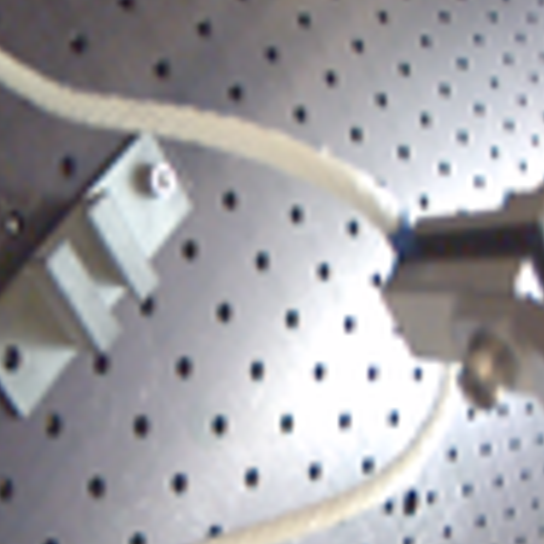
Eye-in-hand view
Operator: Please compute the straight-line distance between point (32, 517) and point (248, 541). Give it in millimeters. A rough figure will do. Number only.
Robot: 83
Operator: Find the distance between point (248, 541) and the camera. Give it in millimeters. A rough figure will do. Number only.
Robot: 175
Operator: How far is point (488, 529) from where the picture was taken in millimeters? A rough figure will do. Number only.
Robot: 367
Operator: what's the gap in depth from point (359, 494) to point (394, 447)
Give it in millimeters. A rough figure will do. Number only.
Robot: 145
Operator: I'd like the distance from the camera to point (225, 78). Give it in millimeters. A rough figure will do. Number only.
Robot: 252
